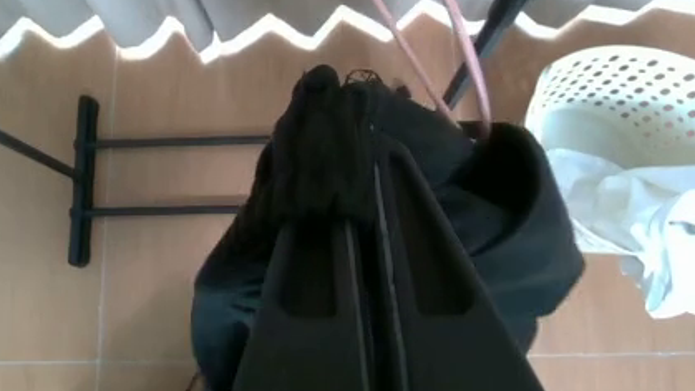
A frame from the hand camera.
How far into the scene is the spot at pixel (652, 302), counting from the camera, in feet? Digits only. 3.0
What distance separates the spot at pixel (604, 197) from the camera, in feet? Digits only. 3.8
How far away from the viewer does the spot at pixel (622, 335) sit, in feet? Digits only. 4.0
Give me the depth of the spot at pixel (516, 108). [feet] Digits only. 4.3
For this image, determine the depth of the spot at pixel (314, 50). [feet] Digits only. 4.3
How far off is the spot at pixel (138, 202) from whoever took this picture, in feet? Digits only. 4.0
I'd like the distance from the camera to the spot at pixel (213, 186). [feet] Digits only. 4.1
